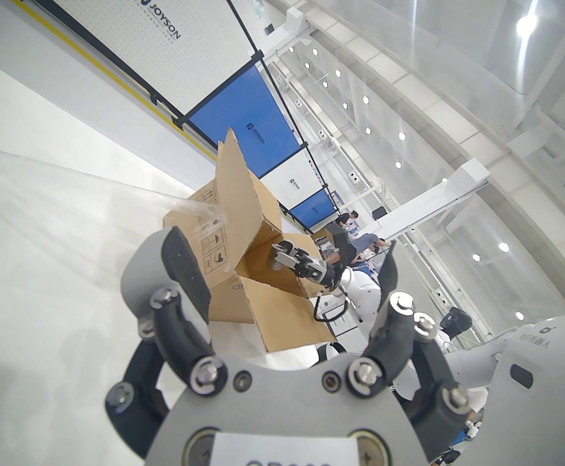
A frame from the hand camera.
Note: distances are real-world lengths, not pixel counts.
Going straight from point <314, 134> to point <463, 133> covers three hundred ninety-two centimetres.
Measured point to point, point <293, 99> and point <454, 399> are eight hundred two centimetres apart.
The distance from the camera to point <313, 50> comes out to six hundred sixty-nine centimetres.
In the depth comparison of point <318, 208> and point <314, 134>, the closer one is point <318, 208>.
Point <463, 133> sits four hundred sixty-two centimetres from the camera.
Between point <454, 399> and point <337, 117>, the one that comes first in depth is point <454, 399>.
